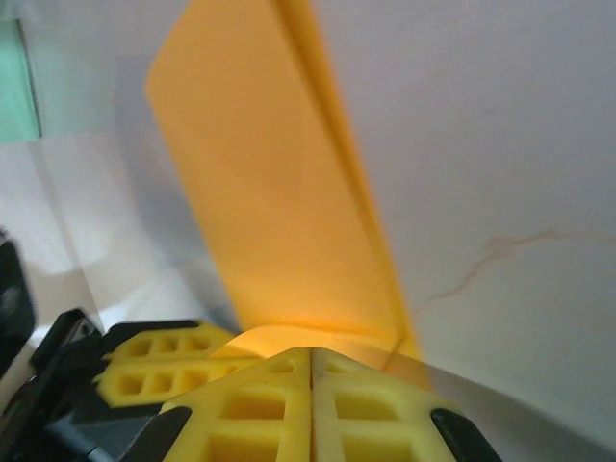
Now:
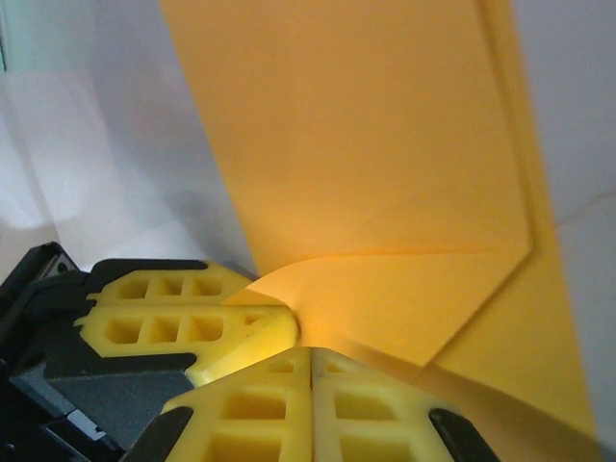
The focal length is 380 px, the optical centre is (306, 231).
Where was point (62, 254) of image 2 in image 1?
[84, 318]
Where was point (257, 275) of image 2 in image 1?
[240, 332]
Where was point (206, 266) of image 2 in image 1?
[197, 324]
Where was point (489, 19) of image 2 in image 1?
[352, 180]
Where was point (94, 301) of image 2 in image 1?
[108, 360]
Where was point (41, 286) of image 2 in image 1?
[66, 348]
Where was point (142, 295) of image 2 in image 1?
[146, 353]
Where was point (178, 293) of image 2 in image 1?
[174, 349]
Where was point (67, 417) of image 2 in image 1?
[87, 456]
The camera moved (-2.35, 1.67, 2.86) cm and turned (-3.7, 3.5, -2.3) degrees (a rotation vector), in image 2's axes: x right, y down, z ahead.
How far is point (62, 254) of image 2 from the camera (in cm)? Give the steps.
Match in image 1: (84, 318)
Lens distortion: small
With the camera's turn undone = (84, 318) rotated by (3.7, -3.5, 2.3) degrees = (52, 286)
Parallax in y = 286 − 254 = 32 px
Pixels from centre = 286 − 231 = 55 px
Depth = (focal length × move down − pixels from centre × move ahead) ÷ parallax = (380 × 1.67 − 55 × 2.86) ÷ 32 = (634.6 − 157.3) ÷ 32 = 477.3 ÷ 32 = 14.9 cm
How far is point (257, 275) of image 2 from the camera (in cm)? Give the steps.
Match in image 1: (240, 332)
Lens distortion: small
With the camera's turn undone = (240, 332) rotated by (3.7, -3.5, 2.3) degrees = (213, 304)
Parallax in x = 213 − 257 = -44 px
Pixels from centre = 213 − 306 = -93 px
Depth = (focal length × move right − pixels from centre × move ahead) ÷ parallax = (380 × (-2.35) − (-93) × 2.86) ÷ (-44) = (-893 − (-265.98)) ÷ (-44) = -627.02 ÷ (-44) = 14.3 cm
